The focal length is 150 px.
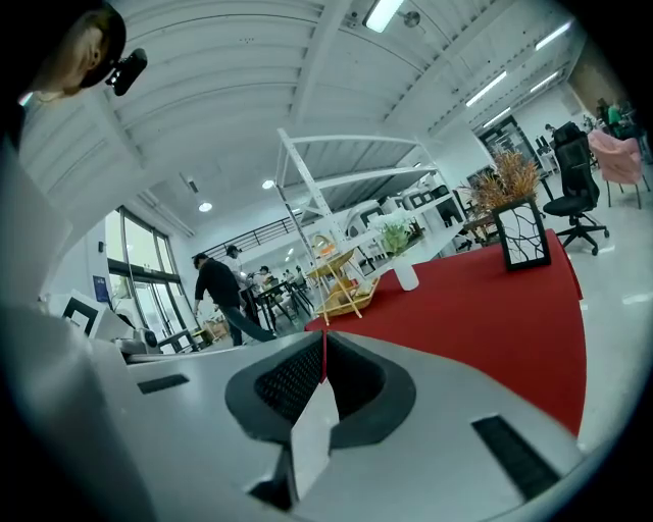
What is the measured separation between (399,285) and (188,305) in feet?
21.683

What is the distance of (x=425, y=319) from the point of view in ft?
0.984

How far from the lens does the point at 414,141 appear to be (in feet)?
5.270

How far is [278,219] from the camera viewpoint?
5.943 metres

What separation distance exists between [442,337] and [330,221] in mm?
774

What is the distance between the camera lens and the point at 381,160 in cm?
180.4

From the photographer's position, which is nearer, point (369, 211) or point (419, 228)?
point (369, 211)

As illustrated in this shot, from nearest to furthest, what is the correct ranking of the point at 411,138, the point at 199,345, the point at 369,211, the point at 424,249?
1. the point at 369,211
2. the point at 424,249
3. the point at 411,138
4. the point at 199,345

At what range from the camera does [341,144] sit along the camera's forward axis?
119.1cm

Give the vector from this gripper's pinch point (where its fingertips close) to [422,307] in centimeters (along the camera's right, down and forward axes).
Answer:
(25.2, 7.5, 24.6)

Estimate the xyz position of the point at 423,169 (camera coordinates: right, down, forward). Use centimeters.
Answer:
(110.6, -102.0, 147.3)

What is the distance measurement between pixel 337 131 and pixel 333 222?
6.780 feet

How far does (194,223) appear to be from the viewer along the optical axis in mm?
5059

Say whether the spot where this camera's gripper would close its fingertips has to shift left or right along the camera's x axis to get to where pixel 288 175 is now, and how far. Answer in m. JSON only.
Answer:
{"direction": "left", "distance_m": 0.365}

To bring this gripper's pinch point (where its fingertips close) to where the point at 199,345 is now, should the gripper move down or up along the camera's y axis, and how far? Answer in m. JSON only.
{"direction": "down", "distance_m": 2.659}

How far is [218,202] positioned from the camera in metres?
4.787

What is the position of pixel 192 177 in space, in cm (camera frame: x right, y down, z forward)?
(-374.8, -222.0, 316.6)

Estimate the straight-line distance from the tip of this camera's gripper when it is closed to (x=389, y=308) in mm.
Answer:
411

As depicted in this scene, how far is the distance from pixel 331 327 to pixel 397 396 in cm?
52.3

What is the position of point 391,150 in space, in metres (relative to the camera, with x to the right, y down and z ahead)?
(0.786, -1.340, 1.615)

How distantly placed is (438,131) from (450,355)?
16.428 ft

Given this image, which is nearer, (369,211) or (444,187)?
(369,211)

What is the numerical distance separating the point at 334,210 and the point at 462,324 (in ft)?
5.019

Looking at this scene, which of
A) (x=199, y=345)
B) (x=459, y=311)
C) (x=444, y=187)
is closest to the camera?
(x=459, y=311)

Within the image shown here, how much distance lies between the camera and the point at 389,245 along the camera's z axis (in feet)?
1.742

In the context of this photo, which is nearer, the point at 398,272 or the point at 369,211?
the point at 398,272

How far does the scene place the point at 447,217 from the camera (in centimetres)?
205.3
